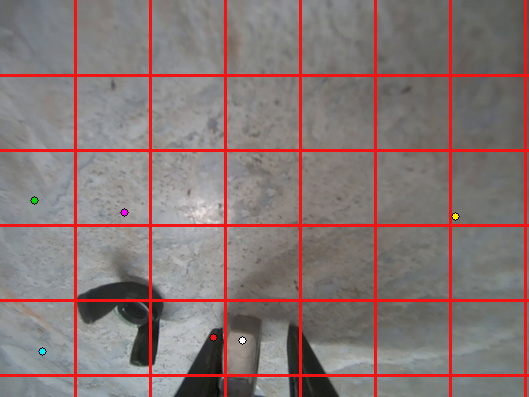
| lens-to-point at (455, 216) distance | 66 mm |
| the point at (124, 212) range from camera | 79 mm |
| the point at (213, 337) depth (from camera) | 82 mm |
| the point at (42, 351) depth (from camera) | 126 mm |
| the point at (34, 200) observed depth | 81 mm |
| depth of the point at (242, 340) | 81 mm |
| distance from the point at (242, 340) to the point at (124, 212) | 62 mm |
